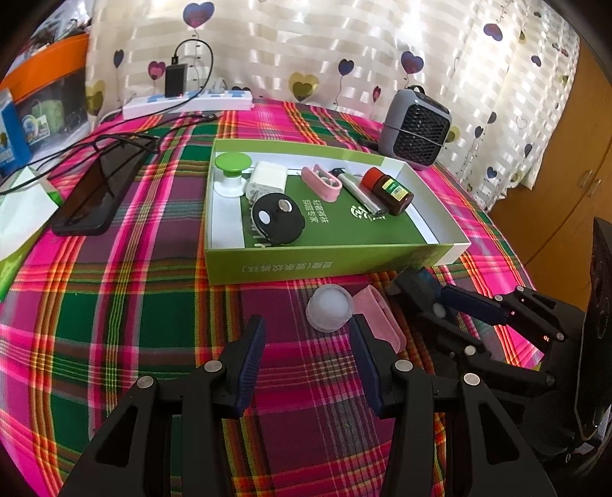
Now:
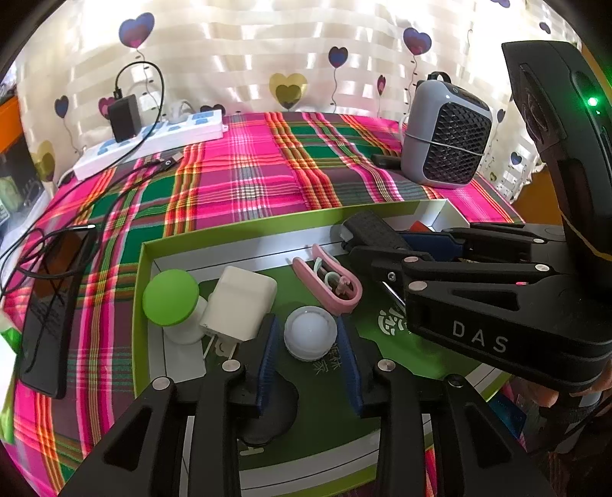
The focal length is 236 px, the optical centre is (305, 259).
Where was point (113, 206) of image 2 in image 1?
[166, 134]
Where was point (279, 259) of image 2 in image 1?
[292, 172]
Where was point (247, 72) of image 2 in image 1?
[275, 67]
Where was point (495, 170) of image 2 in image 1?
[472, 182]
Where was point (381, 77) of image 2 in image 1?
[377, 87]
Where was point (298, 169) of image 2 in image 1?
[306, 136]
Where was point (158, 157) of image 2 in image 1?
[200, 113]
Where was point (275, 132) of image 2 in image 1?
[289, 114]
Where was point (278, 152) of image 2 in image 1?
[292, 126]
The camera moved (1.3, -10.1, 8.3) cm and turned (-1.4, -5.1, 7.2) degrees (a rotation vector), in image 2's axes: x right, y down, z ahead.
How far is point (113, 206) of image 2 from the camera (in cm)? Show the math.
Match in image 1: (166, 134)
Lens distortion: too large to triangulate
Depth: about 18.5 cm
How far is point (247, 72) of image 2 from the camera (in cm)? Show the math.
Match in image 1: (275, 67)
Lens distortion: too large to triangulate
Depth: about 29.3 cm
